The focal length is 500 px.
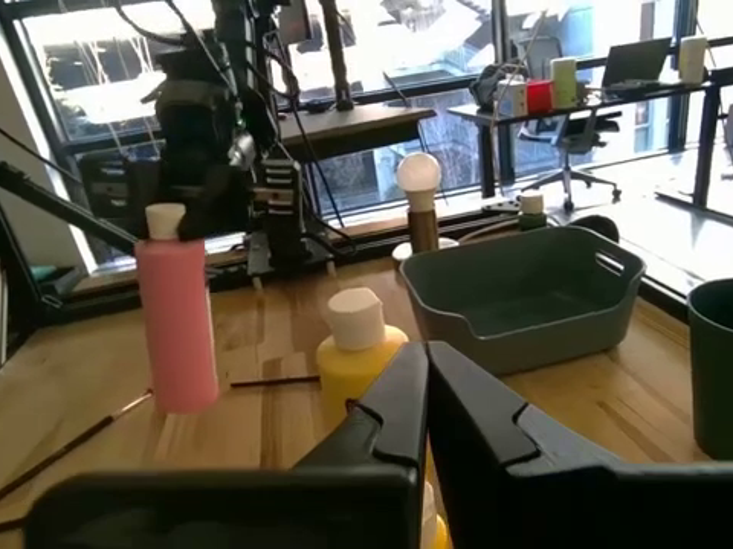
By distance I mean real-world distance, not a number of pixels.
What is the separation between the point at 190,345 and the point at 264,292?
305 mm

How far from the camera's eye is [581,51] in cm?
338.9

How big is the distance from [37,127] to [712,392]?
379.2 cm

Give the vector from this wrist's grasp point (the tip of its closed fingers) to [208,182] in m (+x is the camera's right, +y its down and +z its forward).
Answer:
(-0.141, -0.092, 0.290)

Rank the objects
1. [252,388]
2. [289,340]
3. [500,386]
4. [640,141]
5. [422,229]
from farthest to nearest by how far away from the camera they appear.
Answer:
[640,141] > [422,229] > [289,340] > [252,388] > [500,386]

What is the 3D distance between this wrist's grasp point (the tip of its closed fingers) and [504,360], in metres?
0.333

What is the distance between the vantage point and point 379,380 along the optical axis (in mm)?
85

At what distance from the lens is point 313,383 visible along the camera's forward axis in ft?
1.554

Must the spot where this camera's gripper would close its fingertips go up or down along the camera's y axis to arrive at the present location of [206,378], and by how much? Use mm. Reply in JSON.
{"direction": "down", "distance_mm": 66}

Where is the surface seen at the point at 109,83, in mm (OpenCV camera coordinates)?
(-1670, -1246, 3253)

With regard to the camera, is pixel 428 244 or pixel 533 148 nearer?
pixel 428 244

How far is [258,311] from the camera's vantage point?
638 mm

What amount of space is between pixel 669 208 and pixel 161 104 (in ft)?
10.890

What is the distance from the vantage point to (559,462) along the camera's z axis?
0.186 ft

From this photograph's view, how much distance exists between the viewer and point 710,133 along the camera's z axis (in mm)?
2706

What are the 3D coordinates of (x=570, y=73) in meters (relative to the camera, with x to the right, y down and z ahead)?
(0.934, -0.919, 2.213)

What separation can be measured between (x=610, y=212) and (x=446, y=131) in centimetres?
120.9

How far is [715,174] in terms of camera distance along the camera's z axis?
10.650ft

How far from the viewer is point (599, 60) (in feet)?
11.107

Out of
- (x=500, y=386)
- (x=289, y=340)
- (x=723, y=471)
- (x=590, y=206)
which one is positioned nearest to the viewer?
(x=723, y=471)

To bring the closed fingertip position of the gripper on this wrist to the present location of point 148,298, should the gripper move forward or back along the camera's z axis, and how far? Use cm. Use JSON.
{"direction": "forward", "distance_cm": 26.7}

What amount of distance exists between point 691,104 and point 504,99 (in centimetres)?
216.3

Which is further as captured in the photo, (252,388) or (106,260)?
(106,260)

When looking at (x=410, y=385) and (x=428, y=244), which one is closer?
(x=410, y=385)

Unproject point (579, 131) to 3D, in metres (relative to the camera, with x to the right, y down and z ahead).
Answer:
(1.384, -0.926, 3.141)

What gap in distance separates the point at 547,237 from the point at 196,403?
38.4 centimetres

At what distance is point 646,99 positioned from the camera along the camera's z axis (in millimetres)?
2303
